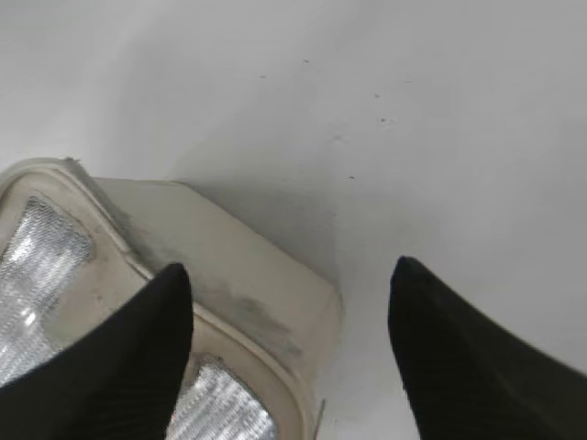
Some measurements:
Query: Can you tell if pixel (x=306, y=173) is more than 700 millimetres away from the camera? Reply YES or NO.
Result: NO
Query: What's the depth of pixel (x=142, y=75) in this frame?
Result: 331 millimetres
Query: Depth of pixel (x=326, y=168) from the viewer?
Result: 301 millimetres
Query: camera to pixel (x=21, y=258) distance pls
Result: 200 millimetres
Query: What's the camera's distance to pixel (x=156, y=50)?
Result: 327 millimetres
Query: What distance is there between pixel (x=273, y=191) and pixel (x=21, y=258)?
Result: 156 millimetres
Query: How far does the camera sit from pixel (x=273, y=191)?
Result: 310 millimetres
Query: distance from camera to pixel (x=63, y=151)?
Result: 353 millimetres
